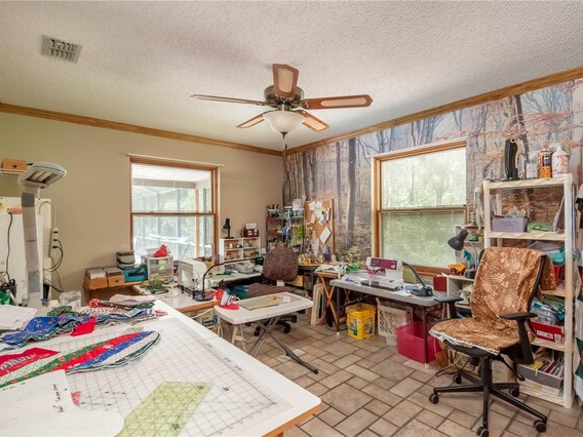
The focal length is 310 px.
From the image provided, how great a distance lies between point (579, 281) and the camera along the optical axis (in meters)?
2.17

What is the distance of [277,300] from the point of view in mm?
2553

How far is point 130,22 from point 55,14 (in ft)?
1.39

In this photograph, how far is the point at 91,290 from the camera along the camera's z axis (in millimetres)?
3620

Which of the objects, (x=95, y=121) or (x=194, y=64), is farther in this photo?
(x=95, y=121)

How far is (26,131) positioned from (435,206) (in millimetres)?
4655

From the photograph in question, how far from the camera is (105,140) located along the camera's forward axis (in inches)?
155

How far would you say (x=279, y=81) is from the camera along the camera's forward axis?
2075mm

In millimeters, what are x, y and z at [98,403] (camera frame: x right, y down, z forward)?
(-586, 563, 960)

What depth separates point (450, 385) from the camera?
98.9 inches

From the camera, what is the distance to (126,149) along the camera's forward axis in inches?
161

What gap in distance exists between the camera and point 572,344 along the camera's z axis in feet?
7.21

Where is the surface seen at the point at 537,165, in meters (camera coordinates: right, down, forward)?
(2.00, -0.43, 2.48)

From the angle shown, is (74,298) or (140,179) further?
(140,179)

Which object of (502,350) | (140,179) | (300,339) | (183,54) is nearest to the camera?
(502,350)

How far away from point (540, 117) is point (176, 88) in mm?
3353

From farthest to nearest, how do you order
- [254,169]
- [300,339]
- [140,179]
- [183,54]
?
[254,169]
[140,179]
[300,339]
[183,54]

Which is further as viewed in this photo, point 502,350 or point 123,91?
point 123,91

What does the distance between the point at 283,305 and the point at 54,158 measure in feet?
10.5

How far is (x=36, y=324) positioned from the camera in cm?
158

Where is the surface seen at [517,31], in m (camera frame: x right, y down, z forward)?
(1.51, -1.25, 2.04)

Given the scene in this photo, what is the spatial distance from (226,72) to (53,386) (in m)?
2.37

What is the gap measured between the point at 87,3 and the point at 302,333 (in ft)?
11.5
